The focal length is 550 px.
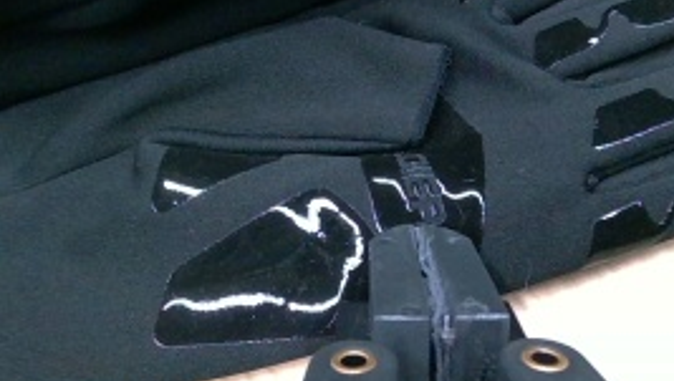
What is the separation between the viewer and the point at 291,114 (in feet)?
0.47

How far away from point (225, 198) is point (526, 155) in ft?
0.22

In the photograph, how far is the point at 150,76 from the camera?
0.539ft

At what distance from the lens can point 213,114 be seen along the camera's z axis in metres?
0.15

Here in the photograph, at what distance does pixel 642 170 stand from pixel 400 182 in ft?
0.17

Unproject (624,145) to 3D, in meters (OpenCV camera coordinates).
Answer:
(0.063, -0.010, 0.117)

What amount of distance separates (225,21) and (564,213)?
114mm

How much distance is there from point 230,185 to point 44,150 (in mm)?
62

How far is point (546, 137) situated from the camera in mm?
124

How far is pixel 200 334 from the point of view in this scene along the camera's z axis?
112 mm

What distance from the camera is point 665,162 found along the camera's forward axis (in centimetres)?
11.7

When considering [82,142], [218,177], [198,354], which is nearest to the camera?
[198,354]

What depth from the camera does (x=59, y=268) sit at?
0.407ft

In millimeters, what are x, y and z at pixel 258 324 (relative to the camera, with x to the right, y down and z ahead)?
(-16, 27, 111)

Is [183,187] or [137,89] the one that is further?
[137,89]

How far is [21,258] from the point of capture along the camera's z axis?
0.13m

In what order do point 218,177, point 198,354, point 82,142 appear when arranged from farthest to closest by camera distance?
point 82,142 > point 218,177 > point 198,354

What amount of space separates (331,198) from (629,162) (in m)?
0.07

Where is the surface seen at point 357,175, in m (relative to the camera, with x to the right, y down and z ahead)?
(0.005, -0.003, 0.124)

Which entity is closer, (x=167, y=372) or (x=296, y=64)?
(x=167, y=372)

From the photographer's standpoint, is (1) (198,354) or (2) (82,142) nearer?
(1) (198,354)

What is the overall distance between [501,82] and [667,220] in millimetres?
53

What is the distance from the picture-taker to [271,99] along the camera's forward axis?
15.1cm
